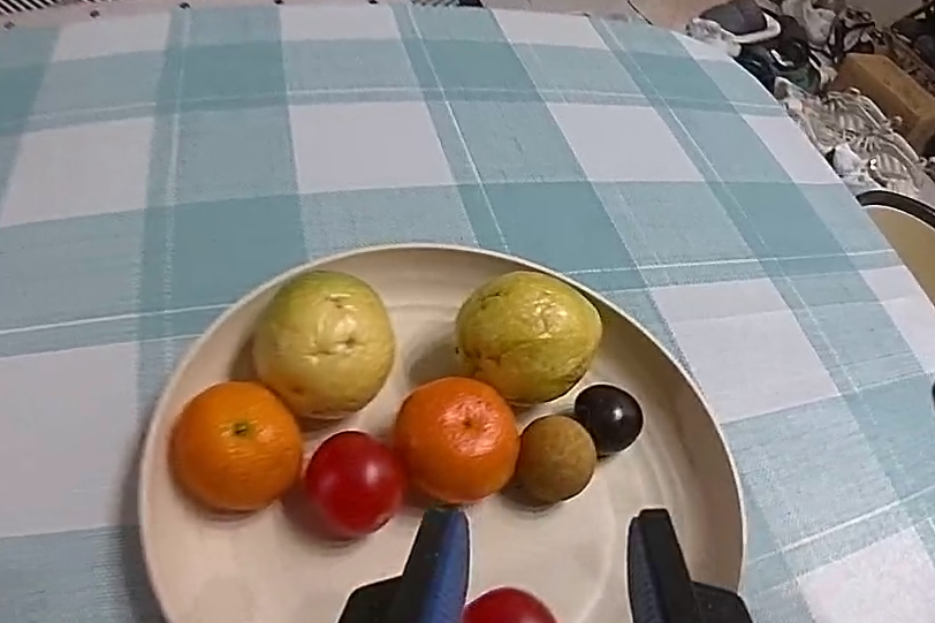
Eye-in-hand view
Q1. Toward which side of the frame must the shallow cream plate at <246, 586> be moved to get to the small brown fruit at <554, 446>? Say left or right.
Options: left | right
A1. right

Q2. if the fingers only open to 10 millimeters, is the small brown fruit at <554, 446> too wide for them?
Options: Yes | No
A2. Yes

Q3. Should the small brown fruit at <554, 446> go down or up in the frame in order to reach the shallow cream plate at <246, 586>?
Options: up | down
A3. down

